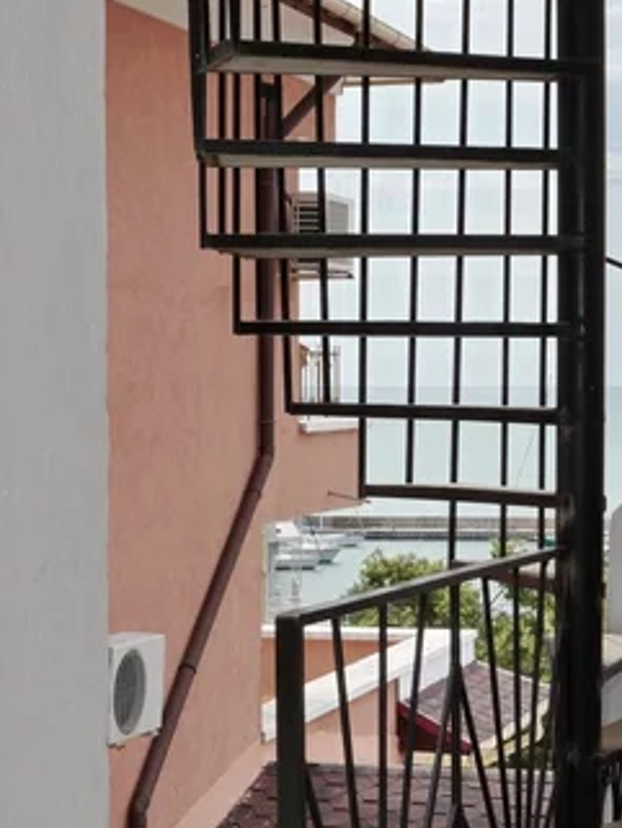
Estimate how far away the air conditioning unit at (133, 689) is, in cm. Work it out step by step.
Endpoints: (124, 633), (122, 745)
Physical size ≈ 35.6 cm
Size in the image = √((124 − 122)² + (745 − 633)²) = 112 px
Focal length ≈ 1750 px
Distance from the camera = focal length × physical size ÷ size in the image = 1750 × 35.6 ÷ 112 = 556.2 cm
